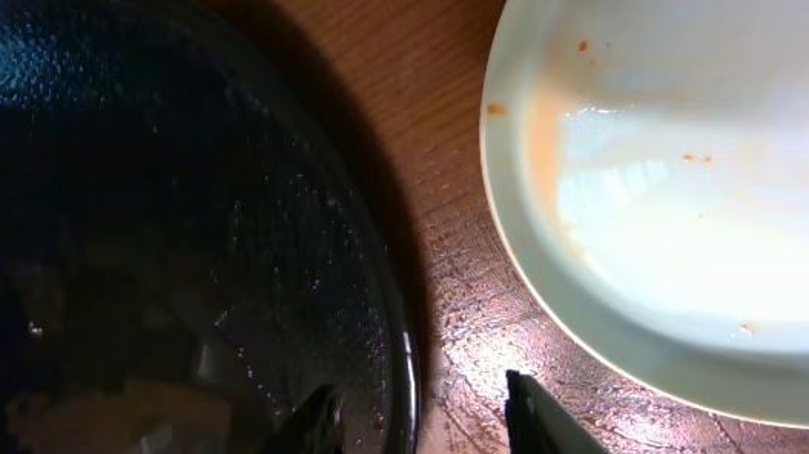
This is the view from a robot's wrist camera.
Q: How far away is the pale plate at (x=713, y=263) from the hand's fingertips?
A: 13.1 centimetres
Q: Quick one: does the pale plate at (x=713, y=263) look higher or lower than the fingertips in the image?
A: higher
